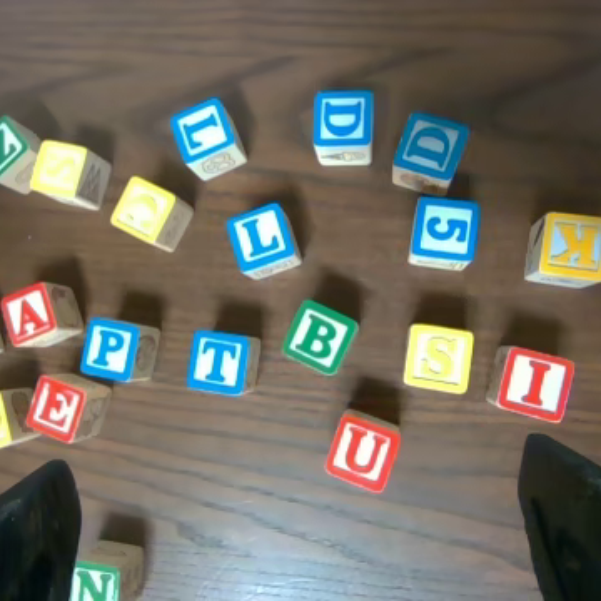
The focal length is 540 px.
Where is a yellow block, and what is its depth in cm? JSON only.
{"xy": [441, 344], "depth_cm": 26.2}
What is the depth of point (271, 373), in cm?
30.6
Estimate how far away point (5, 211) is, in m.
0.35
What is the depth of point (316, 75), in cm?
31.9
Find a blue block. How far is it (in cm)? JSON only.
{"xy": [217, 368], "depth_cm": 28.1}
